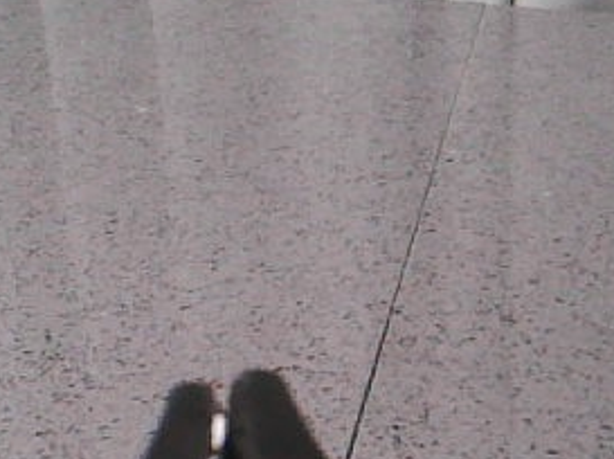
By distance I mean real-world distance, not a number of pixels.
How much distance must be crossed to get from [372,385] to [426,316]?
4.6 cm

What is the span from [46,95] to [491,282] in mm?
268

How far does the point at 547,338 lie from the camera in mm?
413

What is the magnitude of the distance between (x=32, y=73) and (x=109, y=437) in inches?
11.80

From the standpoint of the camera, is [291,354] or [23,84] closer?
[291,354]

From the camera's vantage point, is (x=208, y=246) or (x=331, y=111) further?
(x=331, y=111)

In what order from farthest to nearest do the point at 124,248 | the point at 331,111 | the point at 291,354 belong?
the point at 331,111 → the point at 124,248 → the point at 291,354

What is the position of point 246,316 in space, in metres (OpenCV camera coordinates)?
(-0.023, 0.033, 0.419)

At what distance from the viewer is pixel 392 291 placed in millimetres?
435

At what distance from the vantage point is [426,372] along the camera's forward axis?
39.4cm

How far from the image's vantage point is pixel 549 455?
362mm

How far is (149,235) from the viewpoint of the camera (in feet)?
1.528

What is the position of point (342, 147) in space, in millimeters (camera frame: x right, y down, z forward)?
(17, -40, 535)

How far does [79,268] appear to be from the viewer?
0.442 metres

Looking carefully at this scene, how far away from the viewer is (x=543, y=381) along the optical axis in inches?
15.45

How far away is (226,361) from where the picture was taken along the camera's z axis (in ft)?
1.303

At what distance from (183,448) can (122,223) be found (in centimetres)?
38.2

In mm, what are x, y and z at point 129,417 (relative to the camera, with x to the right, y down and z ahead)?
(-59, 63, 371)

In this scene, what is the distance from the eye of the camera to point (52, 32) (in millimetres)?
650

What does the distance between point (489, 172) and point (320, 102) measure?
0.342ft

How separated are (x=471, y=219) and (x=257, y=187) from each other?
0.095 meters

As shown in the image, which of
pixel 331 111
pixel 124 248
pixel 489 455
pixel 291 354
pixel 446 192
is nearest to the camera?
pixel 489 455

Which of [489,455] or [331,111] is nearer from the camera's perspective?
[489,455]
